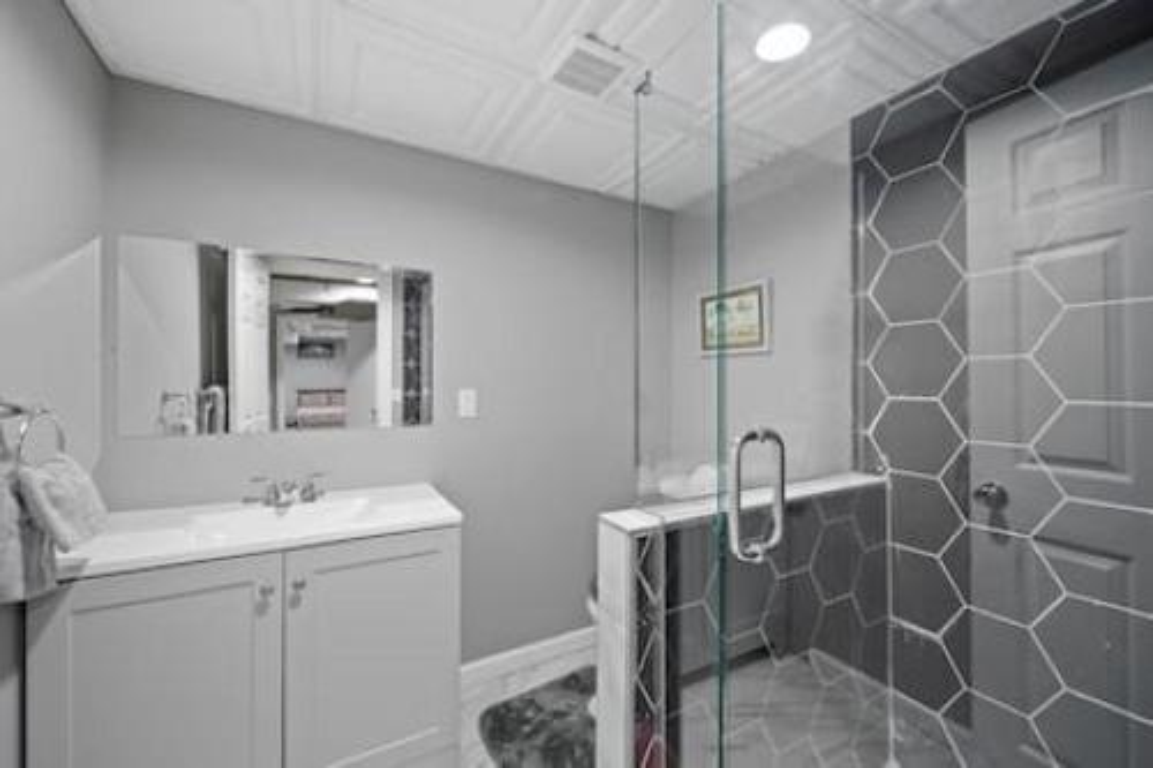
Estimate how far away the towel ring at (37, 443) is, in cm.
99.1
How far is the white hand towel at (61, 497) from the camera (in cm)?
99.7
